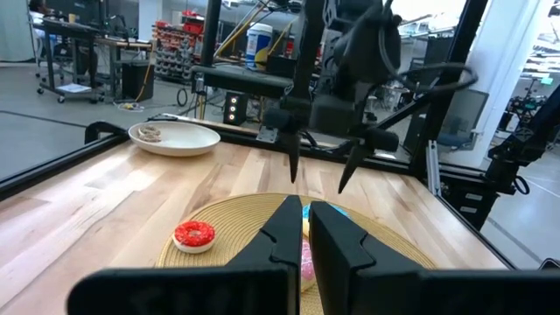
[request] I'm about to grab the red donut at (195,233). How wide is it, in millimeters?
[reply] About 46 millimeters.
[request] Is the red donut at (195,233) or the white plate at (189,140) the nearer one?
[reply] The red donut.
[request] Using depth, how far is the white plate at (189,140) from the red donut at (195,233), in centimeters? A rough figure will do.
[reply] About 39 centimeters.
